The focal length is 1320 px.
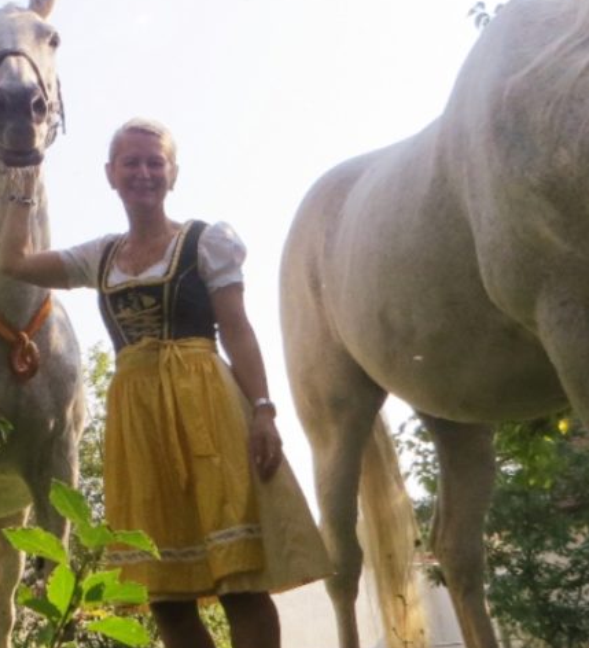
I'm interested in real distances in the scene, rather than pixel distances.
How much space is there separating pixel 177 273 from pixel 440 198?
82 centimetres

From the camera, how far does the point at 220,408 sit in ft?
12.7

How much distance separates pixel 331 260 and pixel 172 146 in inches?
34.2

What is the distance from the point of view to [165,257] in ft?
13.3

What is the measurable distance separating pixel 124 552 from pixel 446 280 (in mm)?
1251

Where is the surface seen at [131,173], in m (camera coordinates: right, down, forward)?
(-0.51, -0.47, 4.10)

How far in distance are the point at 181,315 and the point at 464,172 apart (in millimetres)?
969

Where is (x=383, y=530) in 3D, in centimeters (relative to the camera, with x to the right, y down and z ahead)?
(34, 79, 505)

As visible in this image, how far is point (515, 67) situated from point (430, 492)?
24.3ft

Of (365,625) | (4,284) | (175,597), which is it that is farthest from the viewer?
(365,625)

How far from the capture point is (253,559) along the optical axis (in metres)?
3.73

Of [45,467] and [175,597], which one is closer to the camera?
[175,597]

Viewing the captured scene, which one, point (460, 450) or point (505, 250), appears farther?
point (460, 450)

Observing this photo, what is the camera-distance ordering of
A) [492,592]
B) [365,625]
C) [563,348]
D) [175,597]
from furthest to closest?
[492,592] > [365,625] > [175,597] > [563,348]

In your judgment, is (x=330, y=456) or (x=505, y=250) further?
(x=330, y=456)

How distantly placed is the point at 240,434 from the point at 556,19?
1.45m

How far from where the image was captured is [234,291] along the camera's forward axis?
13.2ft

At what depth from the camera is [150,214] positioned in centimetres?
415

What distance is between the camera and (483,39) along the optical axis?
12.1 feet

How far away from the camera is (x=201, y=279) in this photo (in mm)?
4024

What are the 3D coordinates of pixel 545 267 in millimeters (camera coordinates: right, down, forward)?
(603, -136, 3182)

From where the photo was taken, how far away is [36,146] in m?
3.95

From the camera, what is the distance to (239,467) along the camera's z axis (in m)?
3.81
